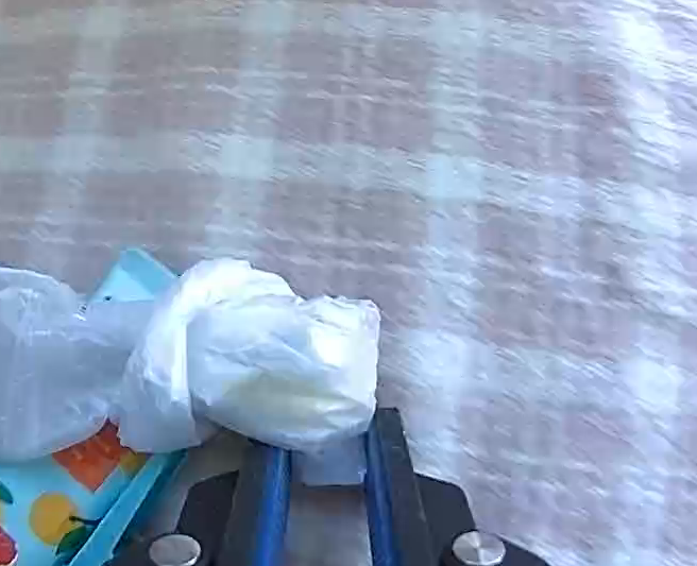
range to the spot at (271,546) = 86 millimeters
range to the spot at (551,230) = 145 millimeters
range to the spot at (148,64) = 164 millimeters
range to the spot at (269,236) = 150 millimeters
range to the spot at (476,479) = 134 millimeters
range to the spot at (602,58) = 154 millimeters
